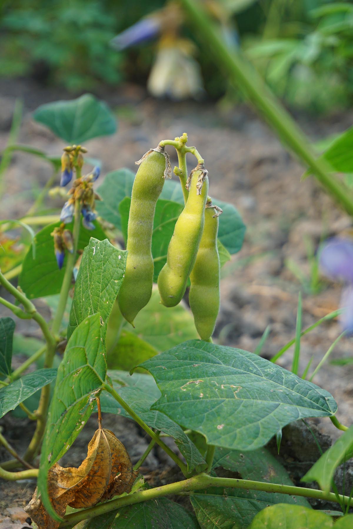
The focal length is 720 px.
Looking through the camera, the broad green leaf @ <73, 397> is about 34.4 cm away.
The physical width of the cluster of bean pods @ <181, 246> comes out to 4.6 cm.
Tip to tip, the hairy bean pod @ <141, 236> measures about 9.1 cm.
